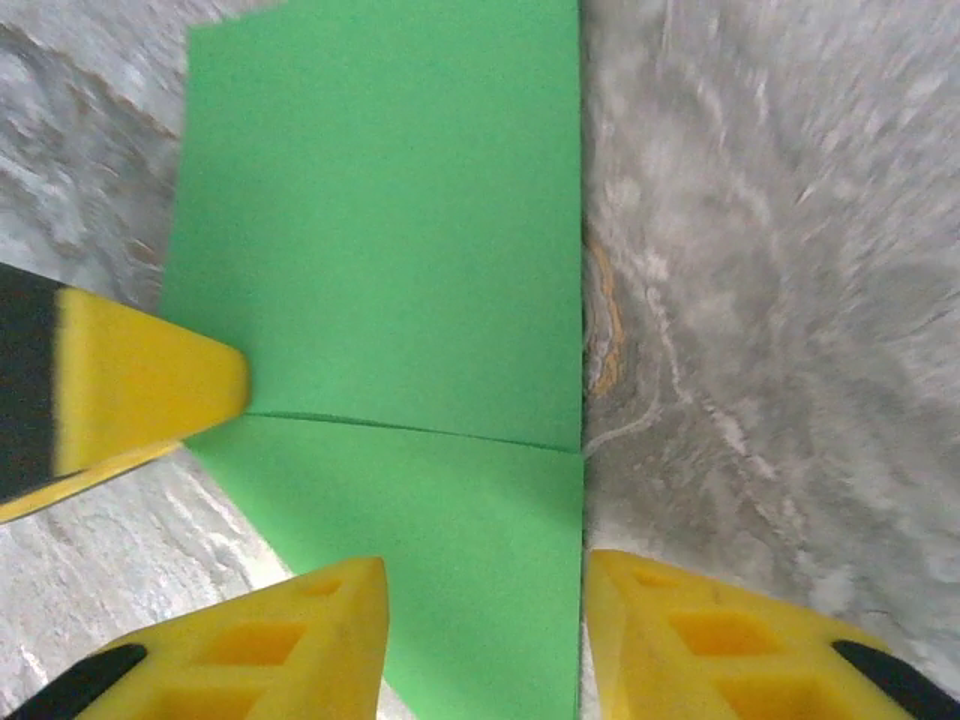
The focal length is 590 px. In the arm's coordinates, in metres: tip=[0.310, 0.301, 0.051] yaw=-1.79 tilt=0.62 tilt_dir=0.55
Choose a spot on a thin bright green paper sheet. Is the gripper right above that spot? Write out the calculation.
Thin bright green paper sheet: pixel (378, 228)
Going straight down, the gripper lands at: (556, 528)
Gap right in the picture ≈ -0.039 m
Gap up in the picture ≈ 0.065 m
Picture right, in the arm's axes = (cos(yaw), sin(yaw)) = (cos(-1.79), sin(-1.79)) = (-0.217, -0.976)
Picture up, in the arm's axes = (-sin(yaw), cos(yaw)) = (0.976, -0.217)
Move = gap right × picture right + gap up × picture up = -0.039 × (-0.217, -0.976) + 0.065 × (0.976, -0.217) = (0.072, 0.024) m
New position = tip + move = (0.310, 0.301) + (0.072, 0.024) = (0.382, 0.325) m
Length of the move = √(0.072² + 0.024²) = 0.076 m
Lined up (within 0.02 m)? 0.076 ≥ 0.02, so no
